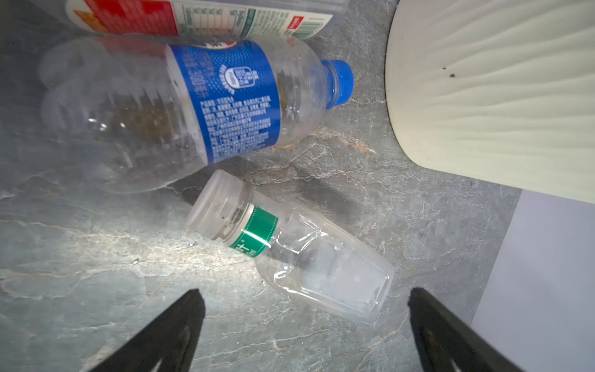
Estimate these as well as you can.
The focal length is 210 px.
For grasp planning, which is the physically smaller object: the green label at <253, 241> or the blue label at <228, 76>? green label
The blue label at <228, 76> is fixed in place. Closer to the camera or farther from it: which way does the small bottle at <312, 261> have to go to reach it? closer
Vertical direction only, in the image: which way is the blue label at <228, 76> from the small bottle, up or down? up
The green label at <253, 241> is the goal: which vertical direction on screen gets the blue label at <228, 76> there? down
